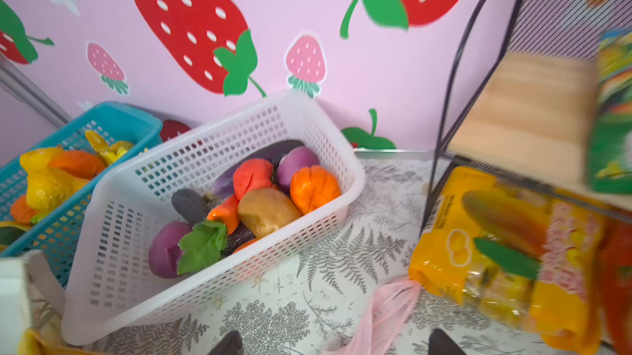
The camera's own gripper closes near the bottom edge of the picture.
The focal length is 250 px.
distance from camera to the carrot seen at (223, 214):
31.0 cm
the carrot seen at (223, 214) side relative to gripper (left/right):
Left
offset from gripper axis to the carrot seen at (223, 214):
Left by 13.7 cm, down by 6.2 cm
